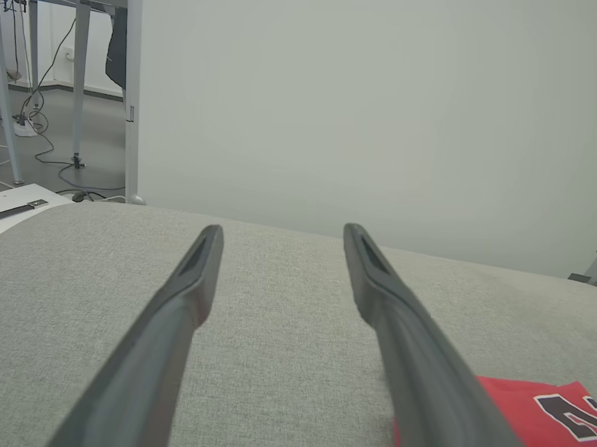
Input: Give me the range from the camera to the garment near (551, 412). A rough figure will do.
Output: 0.25 metres
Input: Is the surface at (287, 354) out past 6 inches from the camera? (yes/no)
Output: Yes
